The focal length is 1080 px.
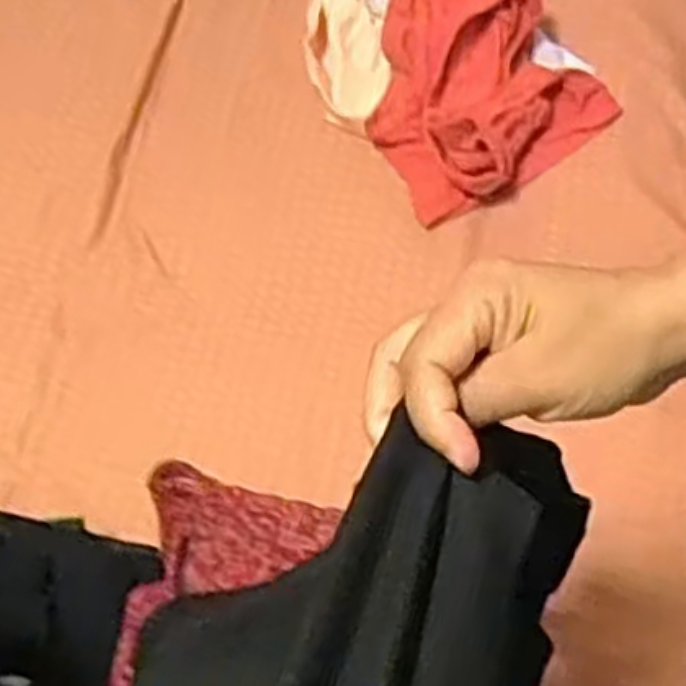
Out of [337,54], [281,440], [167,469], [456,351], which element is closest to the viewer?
[456,351]

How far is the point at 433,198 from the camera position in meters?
0.918

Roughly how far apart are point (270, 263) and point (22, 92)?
1.013 feet

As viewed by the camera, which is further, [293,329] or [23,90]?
[23,90]

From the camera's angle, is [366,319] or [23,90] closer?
[366,319]

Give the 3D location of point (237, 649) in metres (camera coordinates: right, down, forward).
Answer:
(-0.058, 0.172, 0.625)

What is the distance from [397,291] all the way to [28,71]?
43.3cm

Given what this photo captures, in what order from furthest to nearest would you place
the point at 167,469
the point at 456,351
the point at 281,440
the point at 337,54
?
the point at 337,54
the point at 281,440
the point at 167,469
the point at 456,351

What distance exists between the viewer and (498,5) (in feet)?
3.071

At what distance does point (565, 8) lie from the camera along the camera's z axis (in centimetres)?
98.4

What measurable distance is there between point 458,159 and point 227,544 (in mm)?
383

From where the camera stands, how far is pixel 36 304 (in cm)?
94.3

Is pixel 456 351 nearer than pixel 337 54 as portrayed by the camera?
Yes

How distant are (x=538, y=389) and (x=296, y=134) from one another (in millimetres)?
658

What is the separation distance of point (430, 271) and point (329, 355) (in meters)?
0.109

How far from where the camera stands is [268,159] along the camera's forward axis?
988mm

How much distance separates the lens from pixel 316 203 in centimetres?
95.6

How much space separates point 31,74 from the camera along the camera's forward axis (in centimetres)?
104.6

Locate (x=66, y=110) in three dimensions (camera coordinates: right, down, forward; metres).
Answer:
(-0.258, -0.219, 1.024)

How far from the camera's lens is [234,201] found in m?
0.977

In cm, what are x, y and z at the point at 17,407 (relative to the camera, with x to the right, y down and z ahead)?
(-25.9, 5.0, 89.2)

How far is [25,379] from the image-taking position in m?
0.904

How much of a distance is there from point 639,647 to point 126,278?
519 mm
